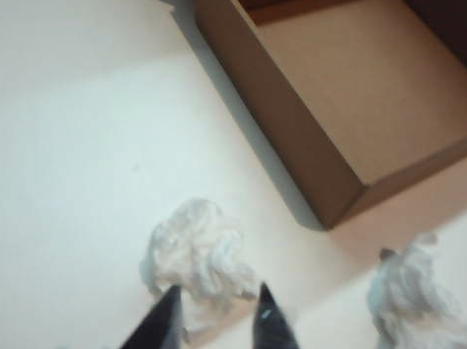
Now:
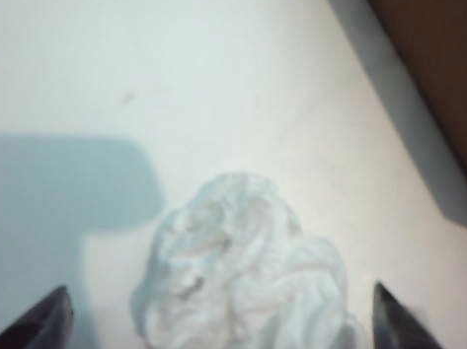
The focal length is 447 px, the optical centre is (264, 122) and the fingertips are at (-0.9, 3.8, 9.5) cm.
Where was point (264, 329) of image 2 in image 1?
[207, 255]
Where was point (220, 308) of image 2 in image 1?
[186, 250]
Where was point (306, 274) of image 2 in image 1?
[225, 231]
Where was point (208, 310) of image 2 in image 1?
[181, 252]
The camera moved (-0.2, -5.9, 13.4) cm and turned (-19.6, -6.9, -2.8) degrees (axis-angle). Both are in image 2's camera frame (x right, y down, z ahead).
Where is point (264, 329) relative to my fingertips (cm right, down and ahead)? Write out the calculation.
In image 1: (207, 255)
Lens distortion: small
Corrected for the turn = (207, 255) rotated by (19.6, 6.9, 2.8) degrees = (260, 96)
Disparity in y = 96 − 329 = -233 px
Pixels from centre = 96 − 122 = -26 px
Depth = (focal length × move down − pixels from centre × move ahead) / disparity = (447 × (-5.9) − (-26) × 13.4) / (-233) = (-2637.3 − (-348.4)) / (-233) = -2288.9 / (-233) = 9.8 cm
Right of the camera = (x − centre x) × depth / focal length = (264 − 264) × 9.8 / 447 = 0.0 cm
Down from the camera = (y − centre y) × depth / focal length = (329 − 122) × 9.8 / 447 = 4.5 cm
Offset = (right, down, depth) − fingertips = (0.0, 4.5, 9.8) − (-0.9, 3.8, 9.5) = (0.9, 0.7, 0.3) cm
Would closing now pinch that exact spot? yes
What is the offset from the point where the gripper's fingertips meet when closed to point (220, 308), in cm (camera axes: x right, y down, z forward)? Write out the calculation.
In image 1: (186, 250)
Lens distortion: small
Corrected for the turn = (186, 250) rotated by (19.6, 6.9, 2.8) degrees = (241, 91)
Disparity in y = 91 − 308 = -217 px
Pixels from centre = 91 − 122 = -31 px
Depth = (focal length × move down − pixels from centre × move ahead) / disparity = (447 × (-5.9) − (-31) × 13.4) / (-217) = (-2637.3 − (-415.4)) / (-217) = -2221.9 / (-217) = 10.2 cm
Right of the camera = (x − centre x) × depth / focal length = (220 − 264) × 10.2 / 447 = -1.0 cm
Down from the camera = (y − centre y) × depth / focal length = (308 − 122) × 10.2 / 447 = 4.2 cm
Offset = (right, down, depth) − fingertips = (-1.0, 4.2, 10.2) − (-0.9, 3.8, 9.5) = (-0.1, 0.4, 0.7) cm
Would closing now pinch that exact spot? yes
